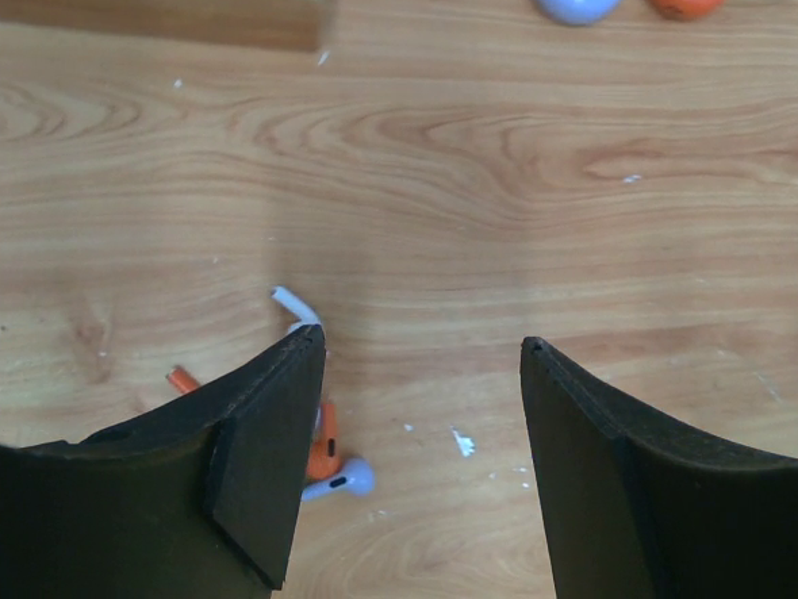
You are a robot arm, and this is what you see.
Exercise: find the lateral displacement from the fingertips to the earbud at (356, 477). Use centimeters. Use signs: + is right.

-2.7

